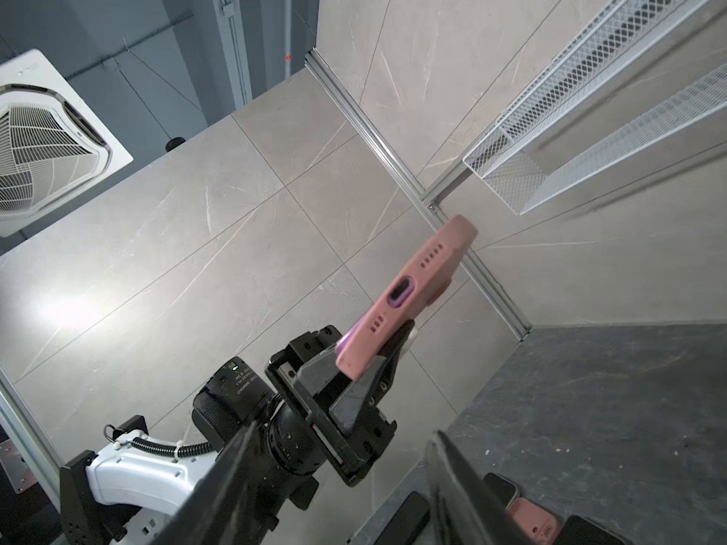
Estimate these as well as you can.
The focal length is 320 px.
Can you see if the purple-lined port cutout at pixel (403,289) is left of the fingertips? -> No.
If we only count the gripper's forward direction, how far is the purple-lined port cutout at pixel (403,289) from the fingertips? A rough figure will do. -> 4cm.
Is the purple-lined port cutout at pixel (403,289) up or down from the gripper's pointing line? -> Up.
